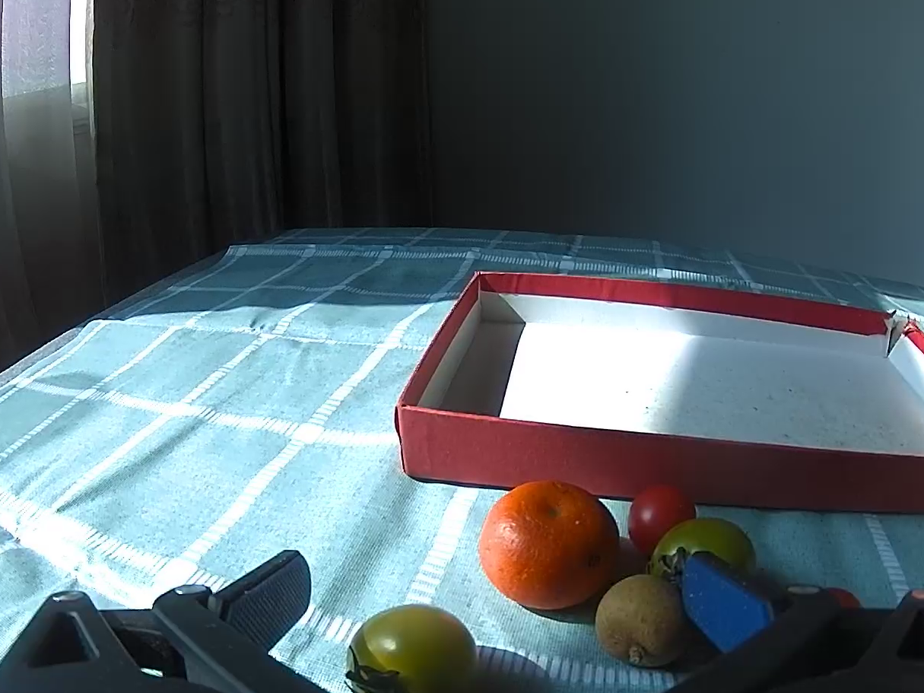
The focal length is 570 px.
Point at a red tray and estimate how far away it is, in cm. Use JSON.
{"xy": [703, 468], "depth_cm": 20.9}
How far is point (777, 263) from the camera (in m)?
0.604
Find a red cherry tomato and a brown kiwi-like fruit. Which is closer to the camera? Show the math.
Red cherry tomato: pixel (659, 518), depth ~ 19.0 cm
Brown kiwi-like fruit: pixel (639, 621), depth ~ 14.8 cm
Depths: 14.8 < 19.0
Answer: brown kiwi-like fruit
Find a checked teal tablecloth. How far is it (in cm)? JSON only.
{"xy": [209, 423], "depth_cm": 27.2}
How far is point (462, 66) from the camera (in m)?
1.154
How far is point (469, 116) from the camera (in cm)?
120.6
